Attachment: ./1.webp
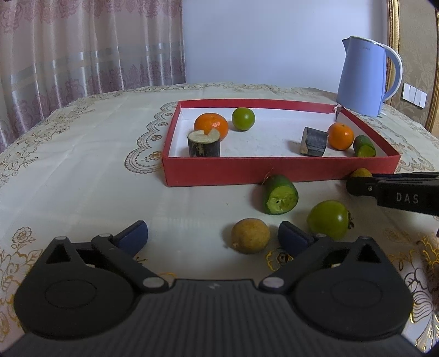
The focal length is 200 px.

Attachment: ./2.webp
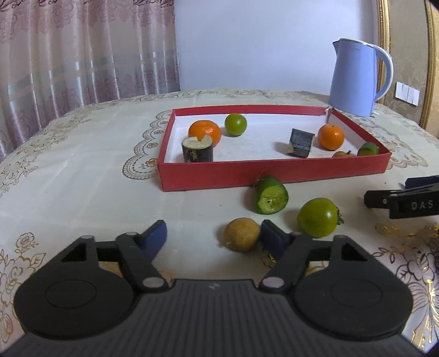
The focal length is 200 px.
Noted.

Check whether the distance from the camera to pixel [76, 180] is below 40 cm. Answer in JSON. {"estimate": true}
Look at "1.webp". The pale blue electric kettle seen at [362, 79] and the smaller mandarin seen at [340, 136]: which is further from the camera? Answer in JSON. {"estimate": "pale blue electric kettle"}
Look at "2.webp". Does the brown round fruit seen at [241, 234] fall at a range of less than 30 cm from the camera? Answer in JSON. {"estimate": true}
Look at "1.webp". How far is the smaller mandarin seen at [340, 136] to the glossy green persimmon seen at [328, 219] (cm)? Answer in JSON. {"estimate_cm": 17.5}
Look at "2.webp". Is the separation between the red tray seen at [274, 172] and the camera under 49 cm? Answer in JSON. {"estimate": true}
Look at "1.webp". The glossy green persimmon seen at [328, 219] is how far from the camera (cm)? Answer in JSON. {"estimate_cm": 12.9}
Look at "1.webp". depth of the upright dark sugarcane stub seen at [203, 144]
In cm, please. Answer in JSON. {"estimate_cm": 19.8}
